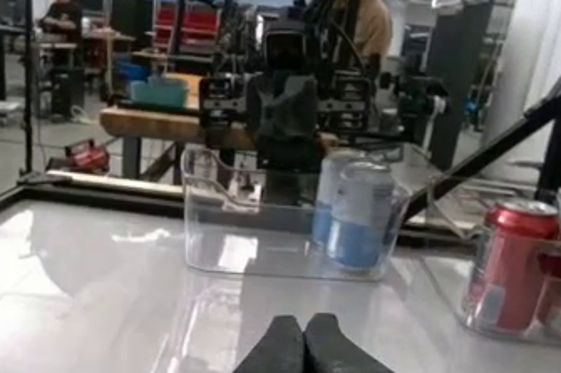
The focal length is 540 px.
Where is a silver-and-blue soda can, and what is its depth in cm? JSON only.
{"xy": [360, 204], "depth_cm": 61.6}
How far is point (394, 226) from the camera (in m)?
0.636
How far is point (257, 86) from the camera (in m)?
0.554
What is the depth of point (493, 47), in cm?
417.1
